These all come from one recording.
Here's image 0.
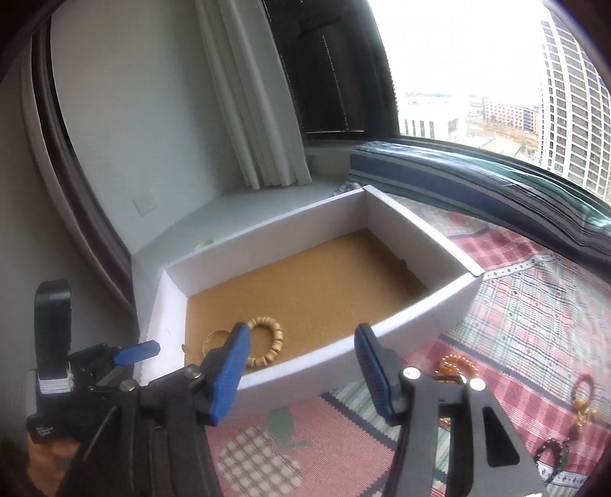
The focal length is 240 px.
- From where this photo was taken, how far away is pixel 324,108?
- roughly 77.7 centimetres
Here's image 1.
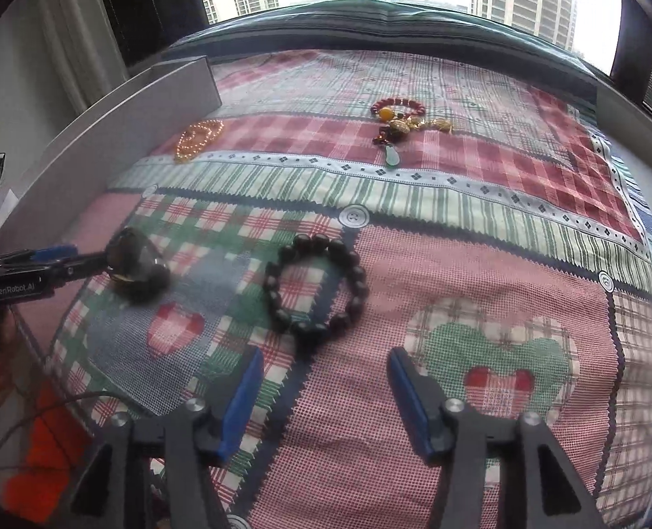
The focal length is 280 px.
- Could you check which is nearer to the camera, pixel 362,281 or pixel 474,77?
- pixel 362,281
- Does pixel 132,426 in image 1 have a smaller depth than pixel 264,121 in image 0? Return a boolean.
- true
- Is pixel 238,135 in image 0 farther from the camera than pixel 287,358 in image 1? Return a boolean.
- true
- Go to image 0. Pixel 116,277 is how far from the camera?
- roughly 65.9 centimetres
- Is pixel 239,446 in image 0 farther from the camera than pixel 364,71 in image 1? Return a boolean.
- false
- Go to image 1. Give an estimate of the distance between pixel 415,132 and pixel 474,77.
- roughly 30.6 centimetres
